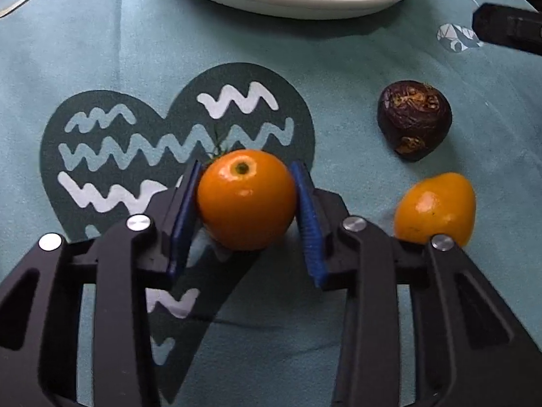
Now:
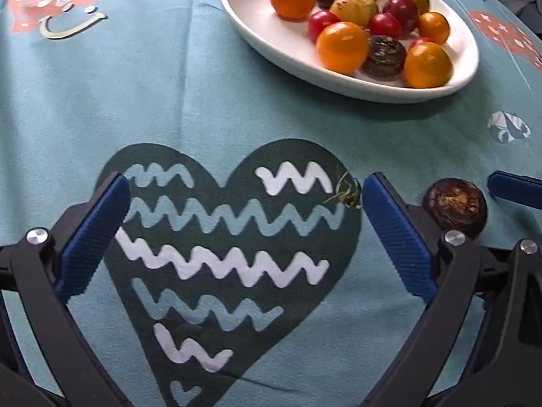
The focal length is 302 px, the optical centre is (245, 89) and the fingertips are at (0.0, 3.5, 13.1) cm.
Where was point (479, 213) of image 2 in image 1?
[441, 109]
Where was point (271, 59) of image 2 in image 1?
out of view
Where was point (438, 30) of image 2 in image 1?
out of view
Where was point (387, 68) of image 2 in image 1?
out of view
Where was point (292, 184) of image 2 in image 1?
[236, 105]
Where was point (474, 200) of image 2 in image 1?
[433, 97]
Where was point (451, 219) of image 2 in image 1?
[412, 118]
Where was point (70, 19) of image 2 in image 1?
out of view
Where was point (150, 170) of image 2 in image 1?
[92, 115]
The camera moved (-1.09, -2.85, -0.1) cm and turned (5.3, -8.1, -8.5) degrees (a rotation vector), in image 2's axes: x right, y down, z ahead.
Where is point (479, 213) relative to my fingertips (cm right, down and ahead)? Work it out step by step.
In image 1: (441, 109)
Lens distortion: too large to triangulate
Estimated depth ≈ 11.6 cm
Right of the camera ≈ 12.7 cm
Down from the camera ≈ 6.7 cm
Offset = (right, down, depth) - fingertips = (12.7, 6.7, 11.6) - (0.0, 3.5, 13.1) = (12.7, 3.2, -1.5) cm
Would closing now pinch that exact spot? no
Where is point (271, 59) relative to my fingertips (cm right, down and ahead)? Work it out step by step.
In image 1: out of view, so can't triangulate
Estimated depth ≈ 20.5 cm
Right of the camera = (x - centre x) * depth / focal length = (271 - 245) * 20.5 / 302 = 1.8 cm
Down from the camera = (y - centre y) * depth / focal length = (59 - 89) * 20.5 / 302 = -2.0 cm
Offset = (right, down, depth) - fingertips = (1.8, -2.0, 20.5) - (0.0, 3.5, 13.1) = (1.8, -5.5, 7.4) cm
Would closing now pinch that exact spot? no
